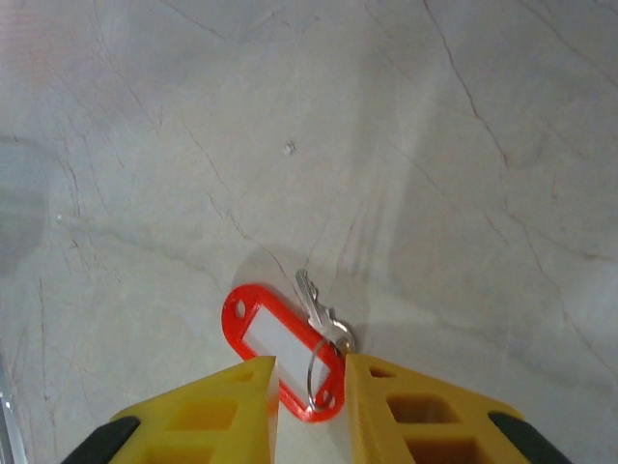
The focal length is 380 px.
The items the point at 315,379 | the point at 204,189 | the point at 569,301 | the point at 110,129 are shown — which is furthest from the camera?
the point at 110,129

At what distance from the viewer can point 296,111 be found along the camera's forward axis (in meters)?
0.12

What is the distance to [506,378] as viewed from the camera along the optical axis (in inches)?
3.44

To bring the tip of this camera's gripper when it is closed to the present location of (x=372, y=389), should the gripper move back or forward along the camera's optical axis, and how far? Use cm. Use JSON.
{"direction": "back", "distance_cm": 2.0}

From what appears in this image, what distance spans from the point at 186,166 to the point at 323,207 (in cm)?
6.0

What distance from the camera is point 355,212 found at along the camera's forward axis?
0.11 m

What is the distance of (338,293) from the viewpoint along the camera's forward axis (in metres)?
0.11

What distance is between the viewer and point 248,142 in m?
0.13

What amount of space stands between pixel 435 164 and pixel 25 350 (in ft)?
0.64

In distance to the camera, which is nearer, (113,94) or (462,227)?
(462,227)

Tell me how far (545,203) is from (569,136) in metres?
0.02

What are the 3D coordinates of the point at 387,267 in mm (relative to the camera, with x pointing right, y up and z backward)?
(23, -9, -103)

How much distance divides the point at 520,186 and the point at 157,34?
0.501 feet

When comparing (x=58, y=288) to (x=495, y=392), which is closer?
(x=495, y=392)

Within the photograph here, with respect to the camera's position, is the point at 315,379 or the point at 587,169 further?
the point at 315,379

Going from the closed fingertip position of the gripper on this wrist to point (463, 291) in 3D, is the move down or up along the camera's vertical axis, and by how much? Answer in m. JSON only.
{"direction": "up", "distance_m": 0.021}

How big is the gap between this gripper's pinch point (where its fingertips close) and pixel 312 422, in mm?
21

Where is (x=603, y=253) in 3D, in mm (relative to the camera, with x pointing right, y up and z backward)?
(65, -4, -82)

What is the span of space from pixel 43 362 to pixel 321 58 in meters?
0.17

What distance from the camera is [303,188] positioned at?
11.8 centimetres

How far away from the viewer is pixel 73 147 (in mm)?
177

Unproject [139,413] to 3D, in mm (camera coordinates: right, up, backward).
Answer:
(-29, -32, -66)

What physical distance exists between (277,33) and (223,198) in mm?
60

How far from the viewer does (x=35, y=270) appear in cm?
17.9

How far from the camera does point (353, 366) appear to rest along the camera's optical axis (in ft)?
0.27

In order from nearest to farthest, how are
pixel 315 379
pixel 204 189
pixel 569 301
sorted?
1. pixel 569 301
2. pixel 315 379
3. pixel 204 189

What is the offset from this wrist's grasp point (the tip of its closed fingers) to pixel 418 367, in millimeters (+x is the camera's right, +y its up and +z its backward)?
(28, 1, -4)
